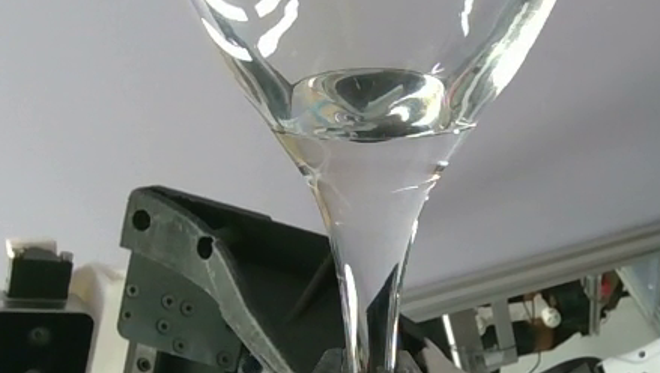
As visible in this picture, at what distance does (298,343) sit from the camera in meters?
0.173

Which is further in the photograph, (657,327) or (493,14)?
(657,327)

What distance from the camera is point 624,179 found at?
0.732 m

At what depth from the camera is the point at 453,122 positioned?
0.091m

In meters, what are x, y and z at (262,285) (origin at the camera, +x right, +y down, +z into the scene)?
(-0.021, 0.031, 0.208)

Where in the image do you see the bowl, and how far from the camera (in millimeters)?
(364, 0), 81 millimeters

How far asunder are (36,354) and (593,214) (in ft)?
2.179

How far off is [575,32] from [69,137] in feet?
1.559

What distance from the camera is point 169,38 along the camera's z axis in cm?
57.2

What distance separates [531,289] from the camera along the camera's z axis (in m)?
0.794

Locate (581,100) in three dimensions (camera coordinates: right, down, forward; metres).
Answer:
(0.256, -0.088, 0.657)

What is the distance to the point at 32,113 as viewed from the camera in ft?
1.974

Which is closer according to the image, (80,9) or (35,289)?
(35,289)

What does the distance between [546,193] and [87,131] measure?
1.581 feet

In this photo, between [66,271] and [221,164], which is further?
[221,164]

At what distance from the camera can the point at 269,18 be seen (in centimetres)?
8.3

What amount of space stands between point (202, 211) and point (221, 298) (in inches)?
1.67

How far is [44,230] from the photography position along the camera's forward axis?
2.237 ft
